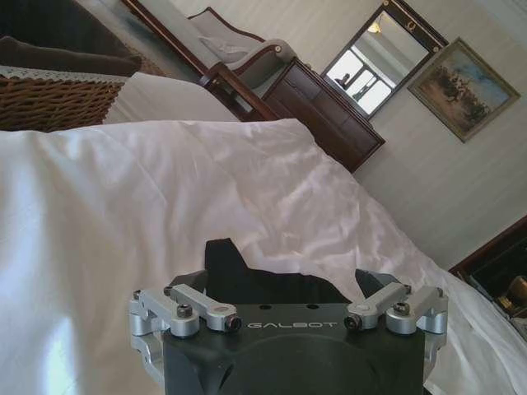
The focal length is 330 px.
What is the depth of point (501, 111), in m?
3.076
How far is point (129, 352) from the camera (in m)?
0.241
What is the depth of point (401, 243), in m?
1.362
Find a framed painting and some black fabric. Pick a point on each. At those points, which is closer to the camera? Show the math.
Framed painting: pixel (459, 88), depth ≈ 311.2 cm
Black fabric: pixel (236, 284), depth ≈ 37.8 cm
Compare the depths: 37.8 < 311.2
Closer to the camera: black fabric
